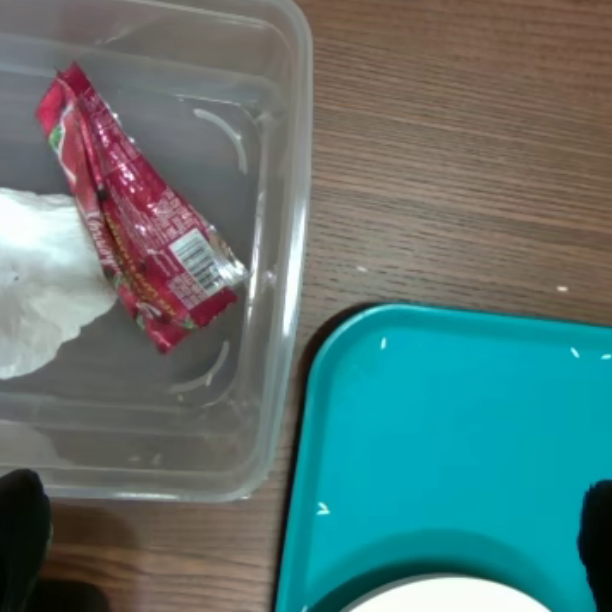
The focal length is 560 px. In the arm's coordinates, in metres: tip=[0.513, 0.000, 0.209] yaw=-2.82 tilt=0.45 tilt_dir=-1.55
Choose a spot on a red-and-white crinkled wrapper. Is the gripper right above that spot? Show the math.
Red-and-white crinkled wrapper: pixel (174, 274)
Going straight down, the gripper lands at: (269, 388)
Gap right in the picture ≈ -0.043 m
Gap up in the picture ≈ 0.043 m
Picture right, in the arm's axes = (cos(yaw), sin(yaw)) = (cos(-2.82), sin(-2.82)) = (-0.949, -0.316)
Picture up, in the arm's axes = (-sin(yaw), cos(yaw)) = (0.316, -0.949)
Move = gap right × picture right + gap up × picture up = -0.043 × (-0.949, -0.316) + 0.043 × (0.316, -0.949) = (0.054, -0.027) m
Goal = tip + move = (0.513, 0.000) + (0.054, -0.027) = (0.567, -0.027) m
Distance to move = √(0.054² + (-0.027)²) = 0.060 m
Lined up (within 0.02 m)? 0.060 ≥ 0.02, so no
